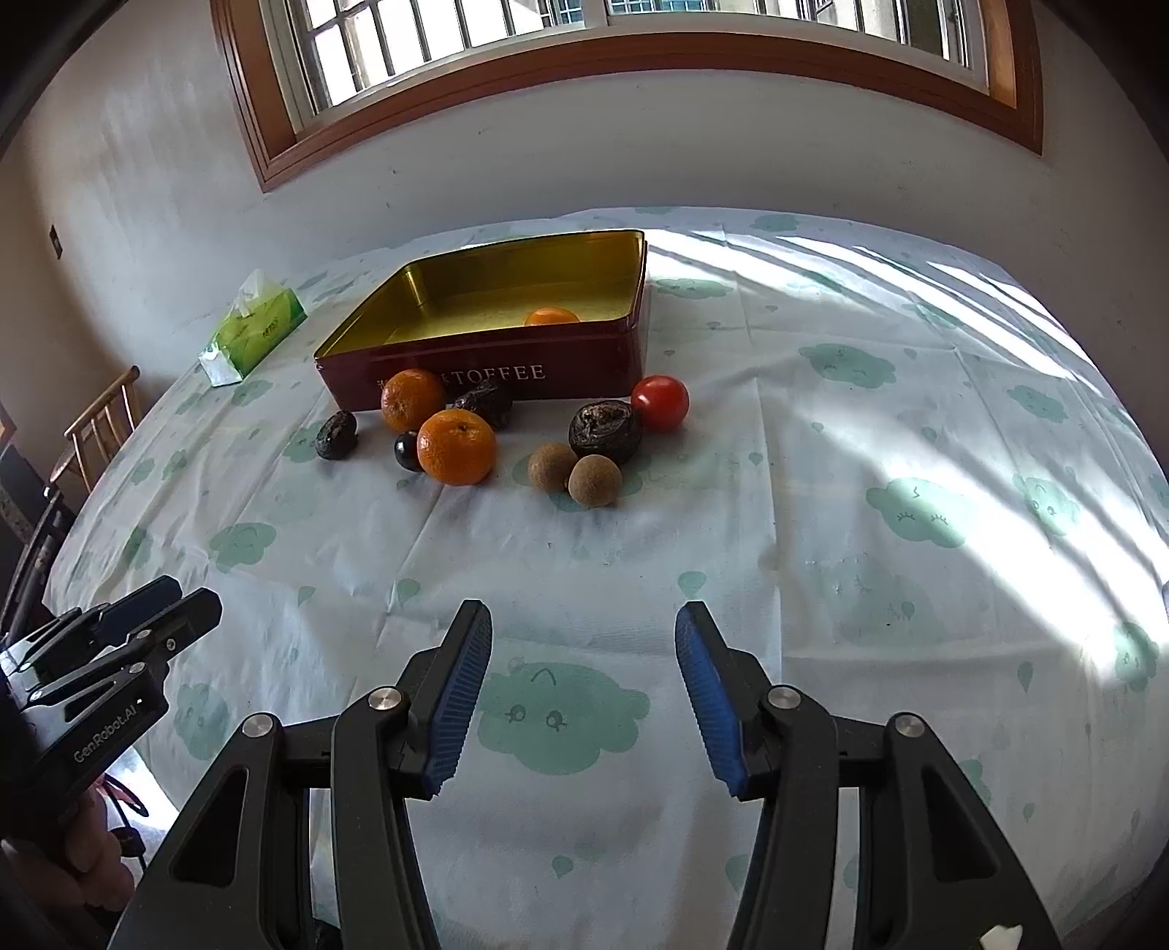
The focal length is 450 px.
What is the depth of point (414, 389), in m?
0.248
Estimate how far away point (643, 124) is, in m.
0.508
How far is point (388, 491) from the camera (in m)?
0.242
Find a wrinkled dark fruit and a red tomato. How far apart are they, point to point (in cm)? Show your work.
Wrinkled dark fruit: pixel (606, 427), depth ~ 21.6 cm
Red tomato: pixel (659, 397), depth ~ 22.4 cm
Offset in the image plane ~ 3.2 cm
Depth offset = 22.4 - 21.6 = 0.8 cm
Straight-line distance = sqrt(offset in the image plane**2 + depth offset**2) = sqrt(3.2**2 + 0.8**2) = 3.3 cm
